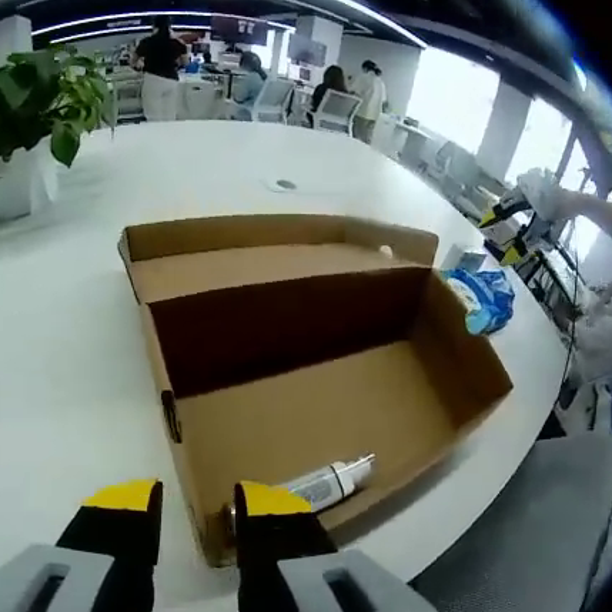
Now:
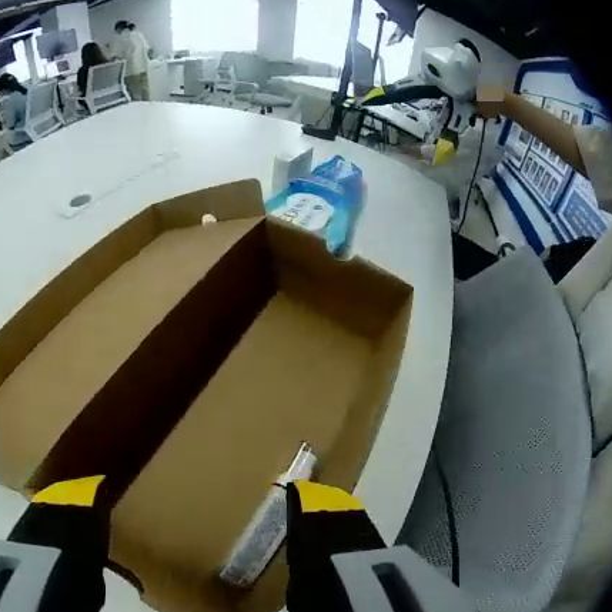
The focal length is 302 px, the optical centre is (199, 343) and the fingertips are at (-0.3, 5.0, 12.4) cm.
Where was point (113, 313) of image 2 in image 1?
[286, 260]
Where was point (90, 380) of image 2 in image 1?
[236, 278]
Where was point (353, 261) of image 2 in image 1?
[480, 337]
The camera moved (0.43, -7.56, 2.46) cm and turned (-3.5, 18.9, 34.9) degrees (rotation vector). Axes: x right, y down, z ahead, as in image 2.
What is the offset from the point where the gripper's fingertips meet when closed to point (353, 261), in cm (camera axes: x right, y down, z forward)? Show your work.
Same point in image 1: (480, 337)
Lens distortion: too large to triangulate
Depth by eye ≈ 23.3 cm
Right of the camera ≈ 13.5 cm
Down from the camera ≈ -7.1 cm
Offset = (right, down, depth) - fingertips = (13.5, -7.1, 23.3) - (-0.3, 5.0, 12.4) = (13.8, -12.1, 10.9) cm
If I closed now, would that point be between the fingertips? no
